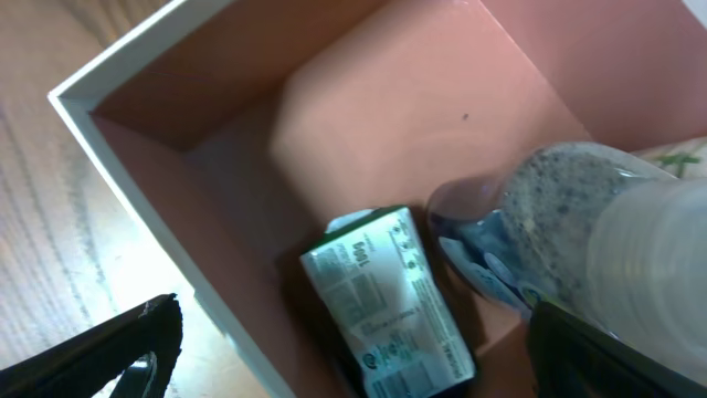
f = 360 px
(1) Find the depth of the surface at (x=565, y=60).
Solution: 18.3 centimeters
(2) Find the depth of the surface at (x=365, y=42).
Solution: 20.3 centimeters
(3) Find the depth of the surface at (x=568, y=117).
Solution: 20.2 centimeters
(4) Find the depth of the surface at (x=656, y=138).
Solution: 16.3 centimeters
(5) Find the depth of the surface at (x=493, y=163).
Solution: 19.9 centimeters
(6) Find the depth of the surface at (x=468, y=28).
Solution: 20.5 centimeters
